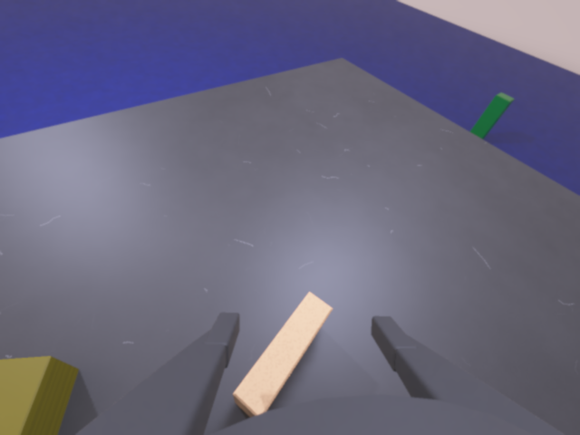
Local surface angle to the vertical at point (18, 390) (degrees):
90
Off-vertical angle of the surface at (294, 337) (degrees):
90
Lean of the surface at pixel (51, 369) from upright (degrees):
1
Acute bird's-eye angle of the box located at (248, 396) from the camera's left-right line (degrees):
54
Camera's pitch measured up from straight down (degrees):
40
